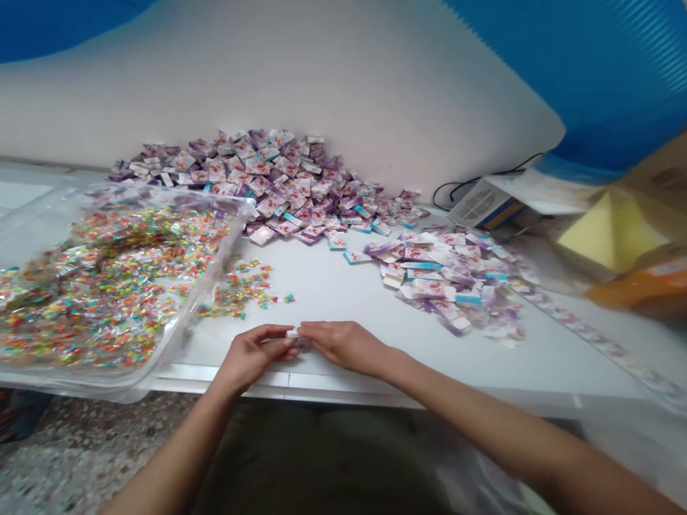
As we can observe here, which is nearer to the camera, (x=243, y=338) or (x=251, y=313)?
(x=243, y=338)

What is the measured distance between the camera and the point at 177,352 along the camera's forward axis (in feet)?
1.03

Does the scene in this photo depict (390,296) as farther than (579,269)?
No

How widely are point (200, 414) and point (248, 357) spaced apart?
83mm

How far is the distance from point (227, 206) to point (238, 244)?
0.13 m

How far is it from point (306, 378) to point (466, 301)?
34.5 centimetres

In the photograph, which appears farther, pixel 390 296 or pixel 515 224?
pixel 515 224

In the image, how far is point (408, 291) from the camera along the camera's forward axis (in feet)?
1.67

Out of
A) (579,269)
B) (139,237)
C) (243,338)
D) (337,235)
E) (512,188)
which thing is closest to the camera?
(243,338)

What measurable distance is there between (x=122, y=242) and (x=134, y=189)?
23.8 centimetres

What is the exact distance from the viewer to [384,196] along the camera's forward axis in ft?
2.72

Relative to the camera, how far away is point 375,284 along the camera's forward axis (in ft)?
1.72

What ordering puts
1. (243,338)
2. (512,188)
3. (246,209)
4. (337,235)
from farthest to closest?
(512,188) > (337,235) > (246,209) > (243,338)

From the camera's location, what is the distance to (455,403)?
0.27m

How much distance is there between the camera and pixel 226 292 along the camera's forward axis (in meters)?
0.41

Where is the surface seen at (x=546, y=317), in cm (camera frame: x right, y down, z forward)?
(42.9, 17.5, 57.8)

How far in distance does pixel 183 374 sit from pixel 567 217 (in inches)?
41.29

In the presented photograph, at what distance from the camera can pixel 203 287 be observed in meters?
0.39

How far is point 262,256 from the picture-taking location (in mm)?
508

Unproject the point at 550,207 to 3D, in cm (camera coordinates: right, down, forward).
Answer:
(45.4, -14.8, 60.7)

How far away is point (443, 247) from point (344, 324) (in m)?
0.39

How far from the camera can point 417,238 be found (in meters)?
0.62

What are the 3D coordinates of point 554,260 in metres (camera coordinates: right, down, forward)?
(0.578, 0.011, 0.757)
